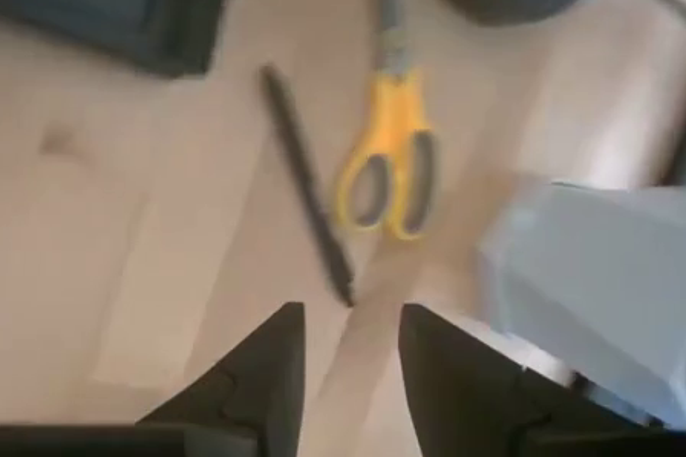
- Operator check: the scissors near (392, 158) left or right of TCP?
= right
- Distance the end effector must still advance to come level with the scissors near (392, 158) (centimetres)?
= 19.2
